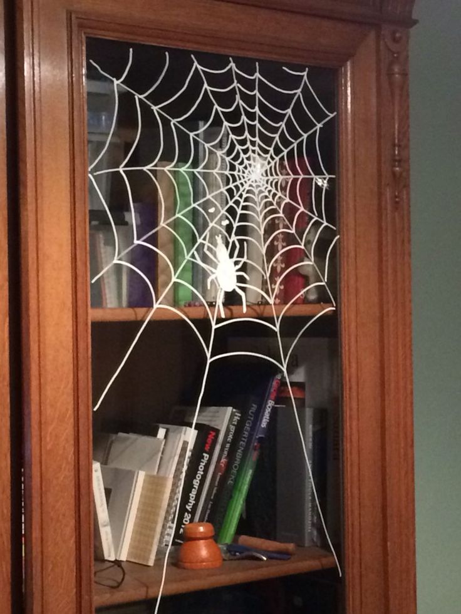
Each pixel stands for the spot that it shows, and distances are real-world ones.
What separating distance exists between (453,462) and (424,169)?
57 centimetres

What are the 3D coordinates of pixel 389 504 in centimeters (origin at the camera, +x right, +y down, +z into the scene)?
(24, 30, 122)

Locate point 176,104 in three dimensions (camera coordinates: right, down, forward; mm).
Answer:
(-73, -274, 1107)

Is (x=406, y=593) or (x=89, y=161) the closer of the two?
(x=89, y=161)

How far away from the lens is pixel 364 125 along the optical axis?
122 centimetres

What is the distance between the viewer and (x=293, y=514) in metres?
1.21

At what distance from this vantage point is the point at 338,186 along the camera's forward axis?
3.98ft

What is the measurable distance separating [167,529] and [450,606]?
0.71m

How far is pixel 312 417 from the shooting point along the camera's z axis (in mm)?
1208

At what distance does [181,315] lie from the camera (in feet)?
3.65

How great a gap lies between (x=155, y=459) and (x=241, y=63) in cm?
57

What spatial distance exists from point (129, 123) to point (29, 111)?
0.48 feet

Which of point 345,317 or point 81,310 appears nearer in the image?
point 81,310

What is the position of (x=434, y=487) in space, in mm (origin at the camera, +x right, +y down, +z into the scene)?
(391, 346, 1566)

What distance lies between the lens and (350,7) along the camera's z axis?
120 cm

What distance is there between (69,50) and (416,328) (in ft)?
2.81

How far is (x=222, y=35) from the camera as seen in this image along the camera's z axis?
1.12m

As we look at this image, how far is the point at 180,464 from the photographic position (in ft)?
3.79

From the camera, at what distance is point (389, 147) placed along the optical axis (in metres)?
1.23

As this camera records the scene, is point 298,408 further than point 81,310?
Yes

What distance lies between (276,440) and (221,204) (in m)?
0.36
